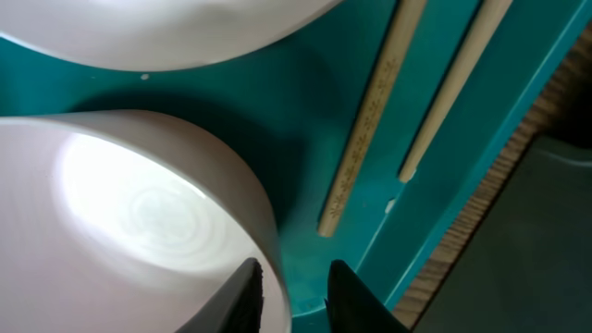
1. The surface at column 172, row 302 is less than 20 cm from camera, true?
Yes.
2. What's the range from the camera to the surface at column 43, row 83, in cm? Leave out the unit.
11.3
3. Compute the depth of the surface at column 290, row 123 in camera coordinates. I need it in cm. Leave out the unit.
11.3
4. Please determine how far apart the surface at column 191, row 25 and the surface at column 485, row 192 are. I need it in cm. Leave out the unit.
12.4
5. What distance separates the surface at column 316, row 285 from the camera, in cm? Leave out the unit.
14.9
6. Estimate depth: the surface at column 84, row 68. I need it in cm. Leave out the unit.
10.9
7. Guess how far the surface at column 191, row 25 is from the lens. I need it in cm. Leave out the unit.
9.7
